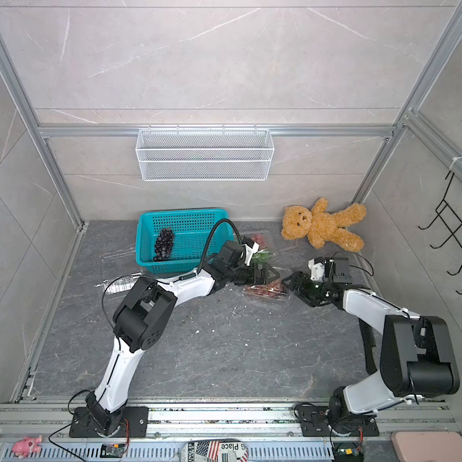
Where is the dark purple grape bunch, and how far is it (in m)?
(163, 245), 1.107 m
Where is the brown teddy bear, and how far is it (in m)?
(317, 223), 1.127 m
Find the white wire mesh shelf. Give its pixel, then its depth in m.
(161, 158), 0.900 m
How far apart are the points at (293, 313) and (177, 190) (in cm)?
64.6
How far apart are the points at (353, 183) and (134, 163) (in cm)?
85.4
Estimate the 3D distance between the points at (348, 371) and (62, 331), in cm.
90.4
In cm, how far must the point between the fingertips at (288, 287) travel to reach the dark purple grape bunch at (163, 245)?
49.1
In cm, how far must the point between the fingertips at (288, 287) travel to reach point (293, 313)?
9.7
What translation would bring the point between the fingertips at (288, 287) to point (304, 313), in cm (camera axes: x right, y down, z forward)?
6.1, 9.4, 1.3
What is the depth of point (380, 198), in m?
1.07
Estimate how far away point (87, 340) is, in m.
0.90
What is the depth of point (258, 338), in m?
0.90
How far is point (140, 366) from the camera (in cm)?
84.9
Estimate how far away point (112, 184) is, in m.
1.12
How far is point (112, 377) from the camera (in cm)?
60.7
